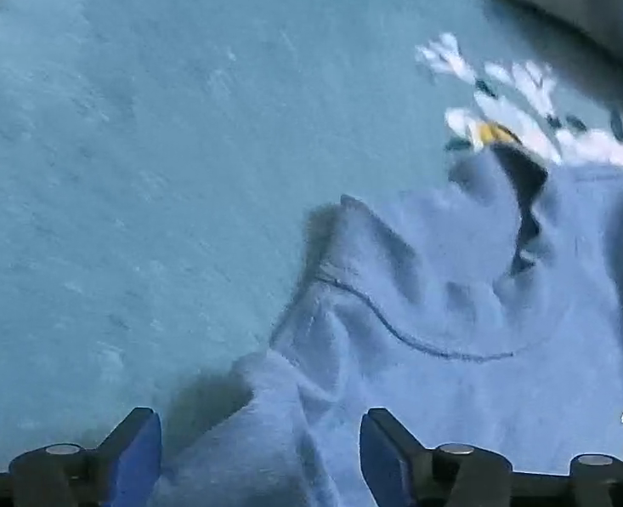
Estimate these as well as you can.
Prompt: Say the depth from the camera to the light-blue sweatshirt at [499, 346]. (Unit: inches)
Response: Roughly 9.4 in.

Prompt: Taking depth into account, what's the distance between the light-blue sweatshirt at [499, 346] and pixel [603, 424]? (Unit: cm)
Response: roughly 6.4 cm

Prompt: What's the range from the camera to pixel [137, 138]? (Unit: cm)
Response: Maybe 21.7 cm.

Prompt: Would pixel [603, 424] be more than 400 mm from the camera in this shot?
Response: no

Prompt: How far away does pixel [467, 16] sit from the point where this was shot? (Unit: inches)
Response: 12.4 in or so.

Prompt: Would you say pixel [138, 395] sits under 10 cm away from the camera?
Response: no

